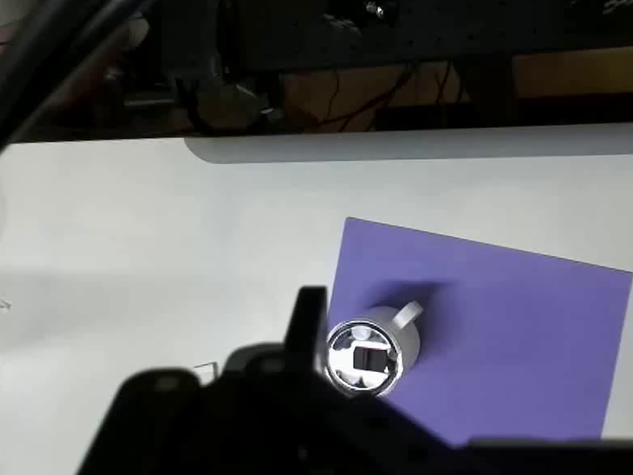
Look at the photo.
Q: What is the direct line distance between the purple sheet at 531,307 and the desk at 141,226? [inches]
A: 19.9 inches
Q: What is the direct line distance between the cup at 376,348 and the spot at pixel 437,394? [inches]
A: 5.1 inches
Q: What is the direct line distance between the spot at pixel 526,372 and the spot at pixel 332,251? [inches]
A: 10.4 inches
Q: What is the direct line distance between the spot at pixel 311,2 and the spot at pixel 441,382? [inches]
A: 17.5 inches
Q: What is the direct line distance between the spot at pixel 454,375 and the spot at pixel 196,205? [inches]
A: 15.2 inches
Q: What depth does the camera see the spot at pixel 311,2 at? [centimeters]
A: 64.1 centimeters
